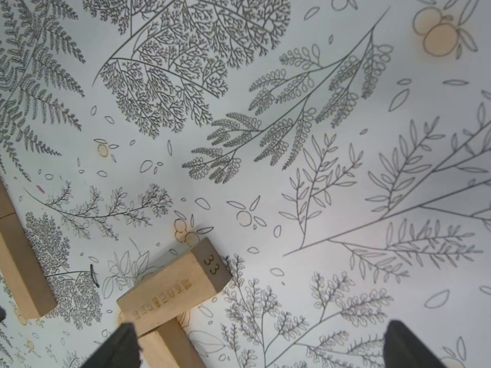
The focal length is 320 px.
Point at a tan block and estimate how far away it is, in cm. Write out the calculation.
Location: (3, 234)
Edges: (2, 275), (37, 260)
Size in the image = sqrt((37 - 2)^2 + (275 - 260)^2) = 38 px
Real size: about 2.8 cm
Depth = focal length * real size / size in the image = 320 * 2.8 / 38 = 23.6 cm
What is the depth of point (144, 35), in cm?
15.8
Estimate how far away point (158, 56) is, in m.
0.16
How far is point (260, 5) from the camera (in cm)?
13.1
